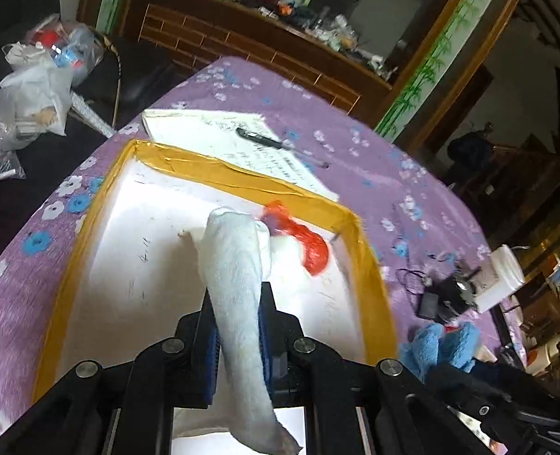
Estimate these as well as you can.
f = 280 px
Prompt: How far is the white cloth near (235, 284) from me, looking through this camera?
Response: About 9.8 cm

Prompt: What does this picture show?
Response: A black gripper reaches over a yellow-rimmed white tray on a purple flowered cloth, with a red item in the tray and various other things around it.

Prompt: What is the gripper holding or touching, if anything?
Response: A crumpled piece of white cloth or tissue

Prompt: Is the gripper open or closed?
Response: The black fingers are close together but not fully shut, with white material between them.

